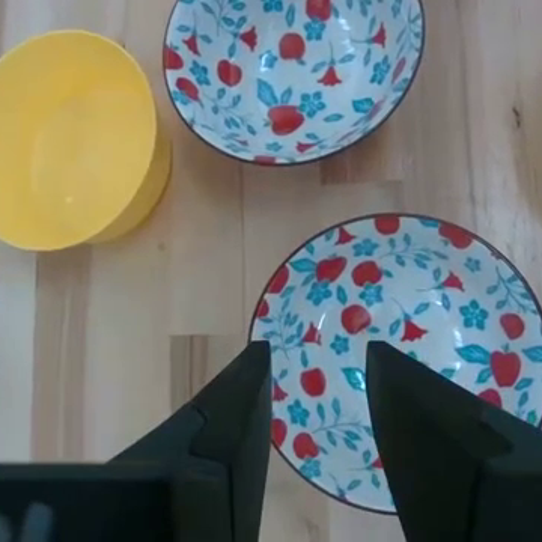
- In the wrist camera image, does the top floral bowl at (x=291, y=70) need to be moved right or left to be at the yellow bowl at (x=63, y=157)?
= left
- In the image, which vertical direction moves the gripper away from the top floral bowl at (x=291, y=70)?
= down
- To reach the top floral bowl at (x=291, y=70) in this image, which way should the yellow bowl at (x=63, y=157) go vertically?
= up
